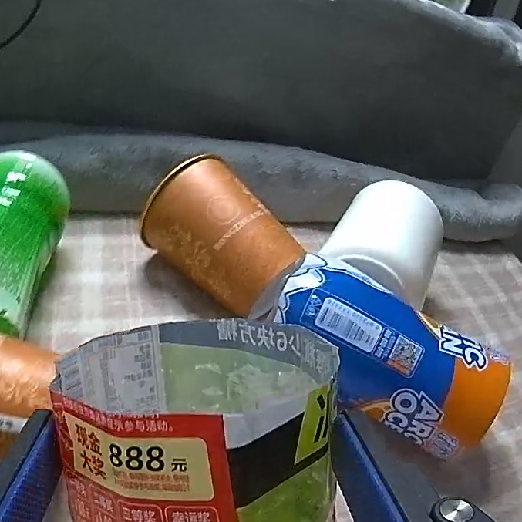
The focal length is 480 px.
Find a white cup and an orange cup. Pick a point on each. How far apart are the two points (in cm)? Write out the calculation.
White cup: at (389, 234), depth ≈ 25.0 cm
Orange cup: at (200, 220), depth ≈ 25.2 cm
Gap across the image ≈ 10.6 cm
Depth gap = 25.2 - 25.0 = 0.2 cm
Straight-line distance = sqrt(gap across the image^2 + depth gap^2) = sqrt(10.6^2 + 0.2^2) = 10.6 cm
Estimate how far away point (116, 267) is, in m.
0.291
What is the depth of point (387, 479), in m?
0.085
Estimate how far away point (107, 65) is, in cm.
29.7
